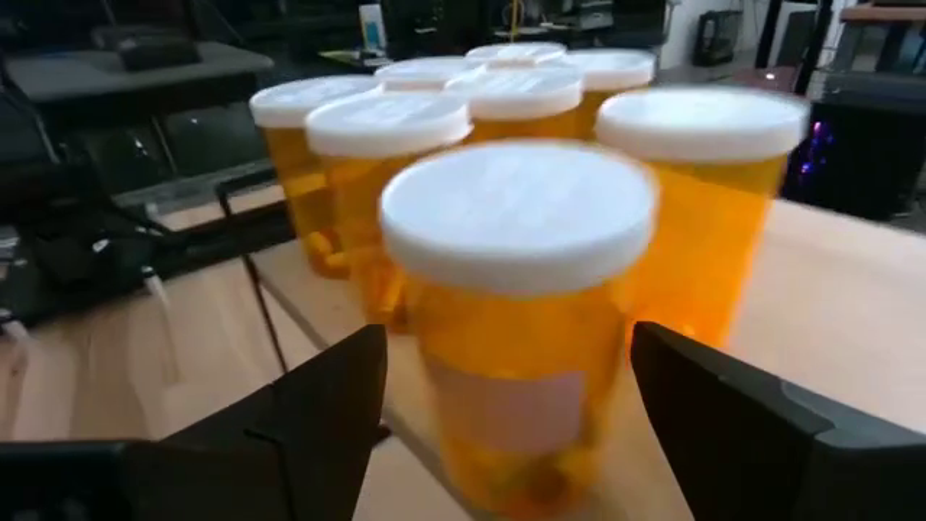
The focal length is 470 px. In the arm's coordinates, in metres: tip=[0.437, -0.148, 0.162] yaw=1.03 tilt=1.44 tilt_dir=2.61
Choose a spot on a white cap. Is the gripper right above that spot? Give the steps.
White cap: at (515, 217)
Going straight down, the gripper lands at: (518, 340)
Offset right in the picture ≈ -0.001 m
Offset up in the picture ≈ -0.022 m (as if seen from straight overhead; perspective puts the point's pixel above the landing spot)
Picture right, in the arm's axes = (cos(yaw), sin(yaw)) = (cos(1.03), sin(1.03)) = (0.515, 0.857)
Picture up, in the arm's axes = (-sin(yaw), cos(yaw)) = (-0.857, 0.515)
Move = offset right × picture right + offset up × picture up = -0.001 × (0.515, 0.857) + (-0.022) × (-0.857, 0.515) = (0.018, -0.012) m
Goal = tip + move = (0.437, -0.148) + (0.018, -0.012) = (0.455, -0.160) m
Distance to move = √(0.018² + (-0.012)²) = 0.022 m
Lined up (within 0.02 m)? 0.022 ≥ 0.02, so no
